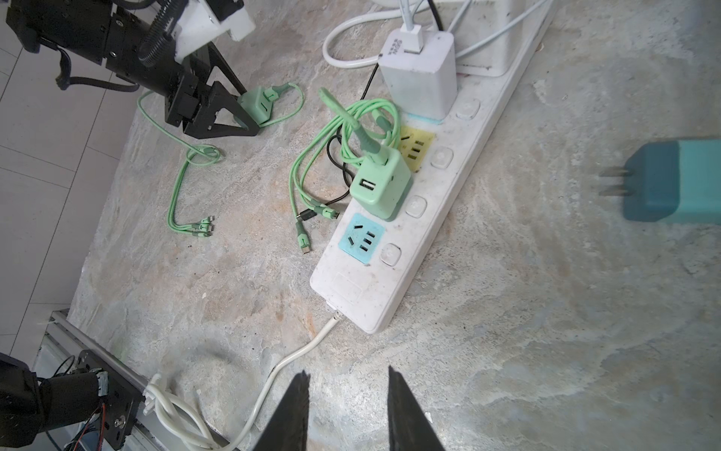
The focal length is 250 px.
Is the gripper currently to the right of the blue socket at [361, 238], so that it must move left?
no
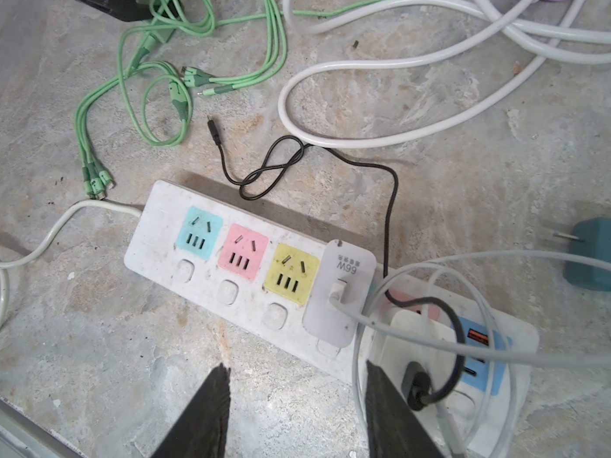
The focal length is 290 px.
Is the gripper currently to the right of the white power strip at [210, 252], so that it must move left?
yes
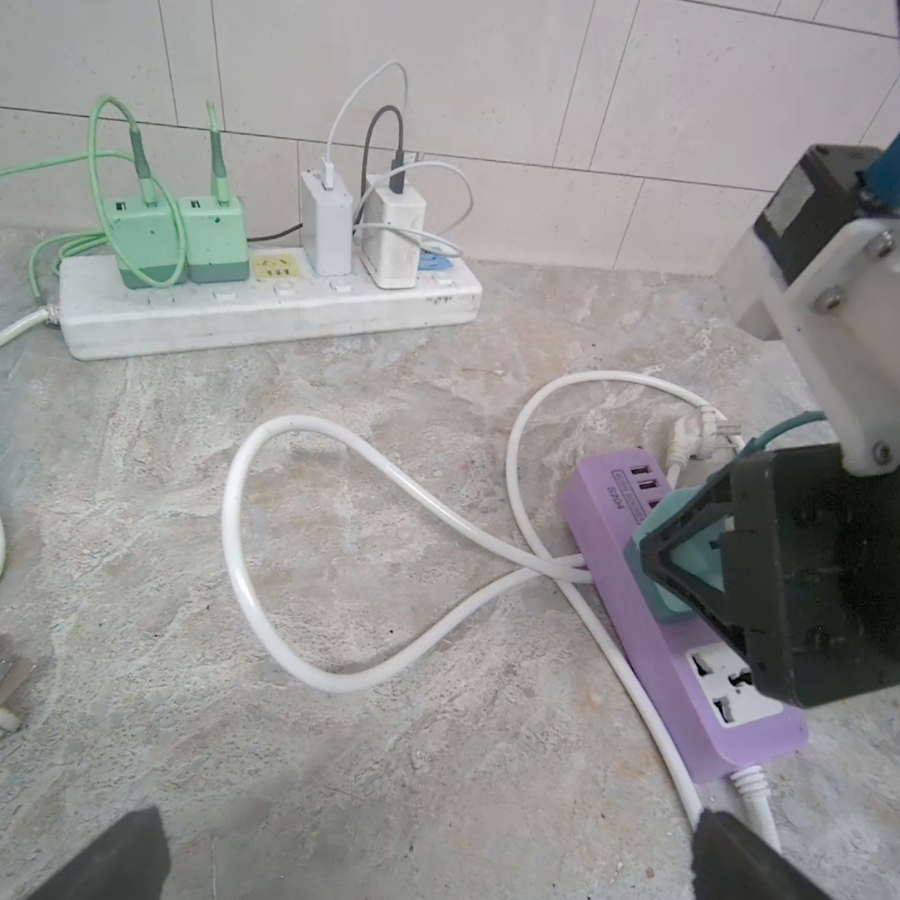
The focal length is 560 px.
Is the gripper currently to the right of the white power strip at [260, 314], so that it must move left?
yes
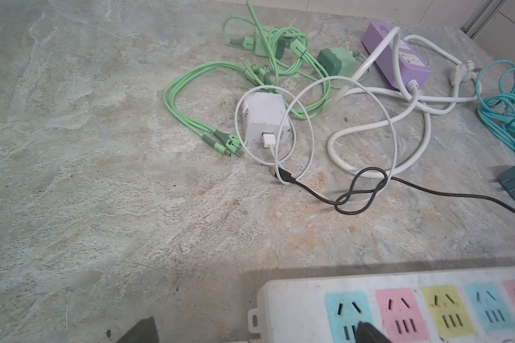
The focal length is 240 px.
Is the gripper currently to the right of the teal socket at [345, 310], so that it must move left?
no
